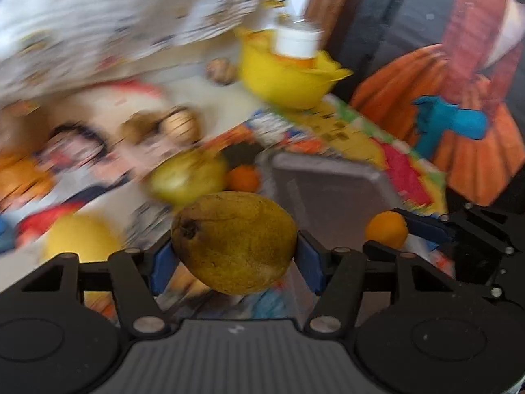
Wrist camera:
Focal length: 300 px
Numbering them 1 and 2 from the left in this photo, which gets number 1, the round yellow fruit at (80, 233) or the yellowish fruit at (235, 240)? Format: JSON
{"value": "the round yellow fruit"}
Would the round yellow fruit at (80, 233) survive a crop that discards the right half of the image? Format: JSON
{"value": "yes"}
